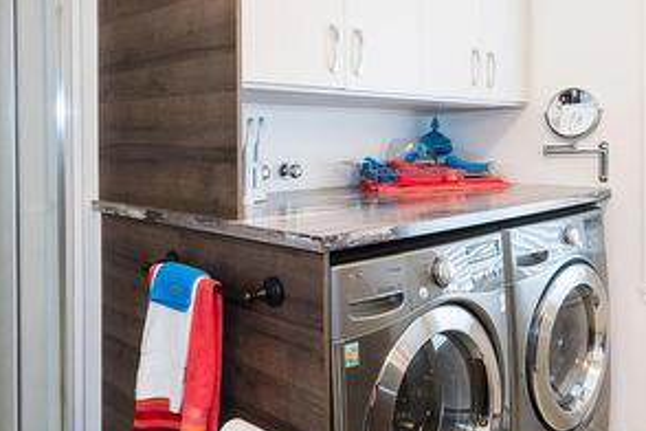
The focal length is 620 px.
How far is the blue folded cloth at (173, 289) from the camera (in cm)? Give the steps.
Endpoints: (150, 278), (194, 292)
Real size ≈ 11.1 cm
Apparent size = √((194 - 150)² + (292 - 278)²) = 46 px
Depth = focal length · real size / apparent size = 620 · 11.1 / 46 = 149.6 cm
